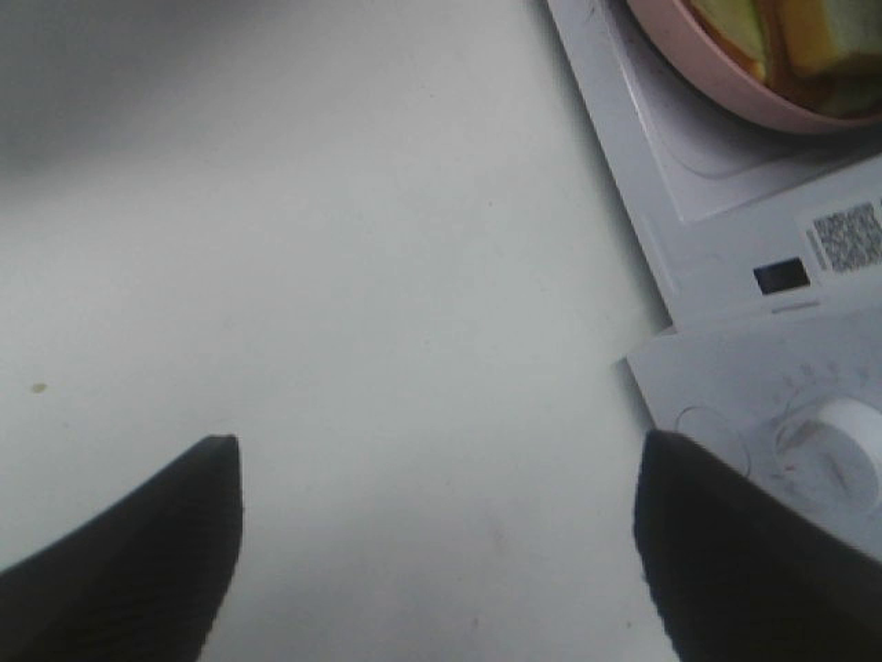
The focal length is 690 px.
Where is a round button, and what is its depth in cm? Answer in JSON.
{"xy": [828, 444], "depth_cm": 22.5}
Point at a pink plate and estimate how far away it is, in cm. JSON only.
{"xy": [669, 21], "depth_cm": 28.7}
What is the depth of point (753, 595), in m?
0.08
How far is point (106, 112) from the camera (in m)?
0.26
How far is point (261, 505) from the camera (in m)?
0.26
